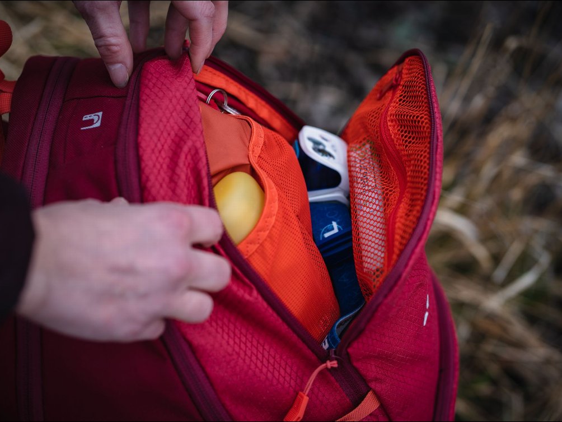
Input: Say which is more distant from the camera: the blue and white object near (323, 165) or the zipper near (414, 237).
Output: The blue and white object
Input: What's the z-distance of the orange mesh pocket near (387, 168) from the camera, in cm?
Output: Around 40.1 centimeters
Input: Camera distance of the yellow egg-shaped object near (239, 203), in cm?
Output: Around 35.3 centimeters
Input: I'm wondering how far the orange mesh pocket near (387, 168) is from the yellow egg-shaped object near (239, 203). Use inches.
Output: Around 4.7 inches
